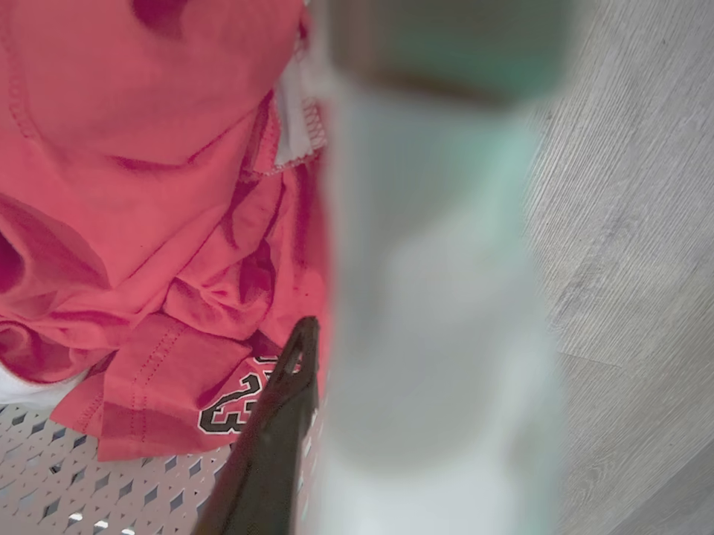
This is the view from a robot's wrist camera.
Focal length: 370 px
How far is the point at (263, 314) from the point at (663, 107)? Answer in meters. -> 0.403 m
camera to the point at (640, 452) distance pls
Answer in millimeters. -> 475 mm
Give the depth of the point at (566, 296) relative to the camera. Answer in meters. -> 0.397 m
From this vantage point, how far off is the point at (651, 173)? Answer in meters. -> 0.367 m
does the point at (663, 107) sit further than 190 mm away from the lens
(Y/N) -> Y
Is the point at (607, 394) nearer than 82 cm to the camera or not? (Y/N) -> Y
